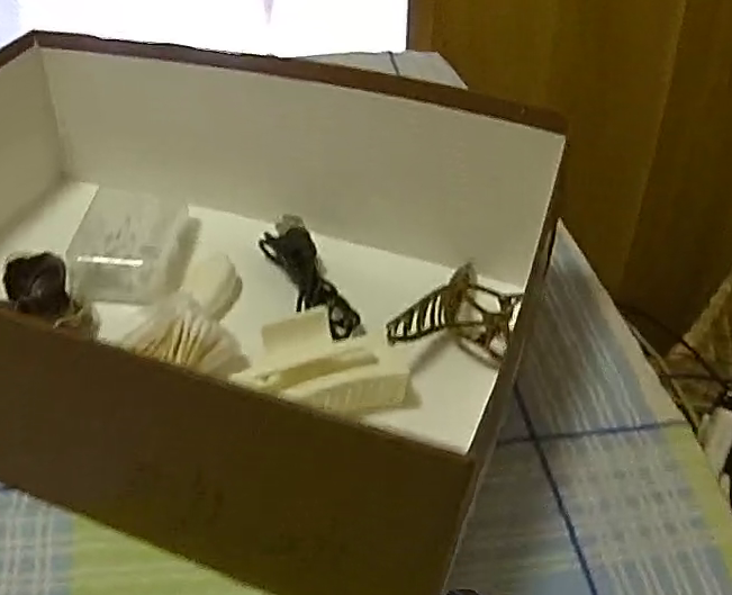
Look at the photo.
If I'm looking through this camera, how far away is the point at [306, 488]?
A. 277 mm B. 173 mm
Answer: A. 277 mm
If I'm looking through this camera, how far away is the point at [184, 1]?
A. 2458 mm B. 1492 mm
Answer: B. 1492 mm
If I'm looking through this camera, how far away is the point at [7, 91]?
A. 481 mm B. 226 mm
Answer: A. 481 mm
